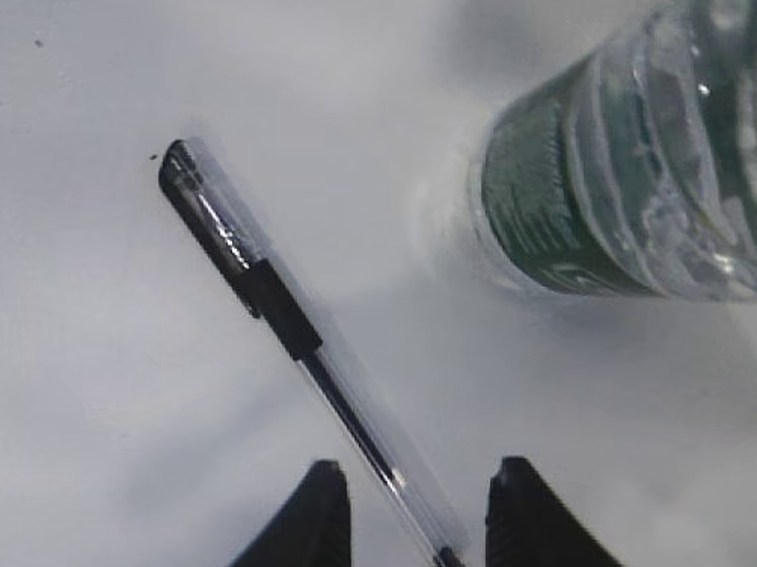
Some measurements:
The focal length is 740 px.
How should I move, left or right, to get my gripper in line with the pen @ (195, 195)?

Left

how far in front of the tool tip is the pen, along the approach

0.111 metres

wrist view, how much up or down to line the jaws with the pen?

0.019 metres up

